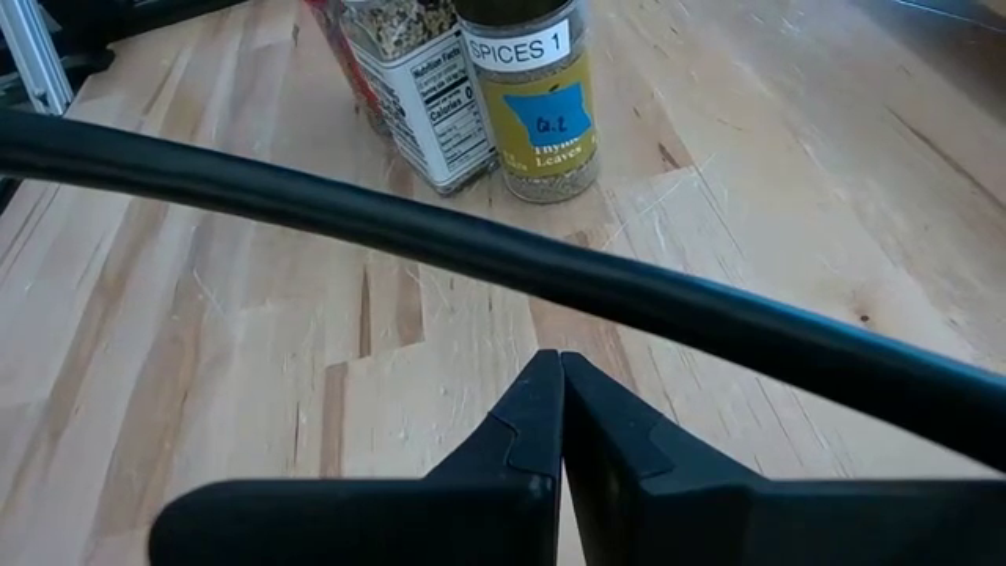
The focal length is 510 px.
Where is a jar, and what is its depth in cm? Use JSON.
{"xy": [525, 33], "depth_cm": 16.3}
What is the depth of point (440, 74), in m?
0.201
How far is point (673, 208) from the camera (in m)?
0.213
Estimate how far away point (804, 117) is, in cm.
22.8
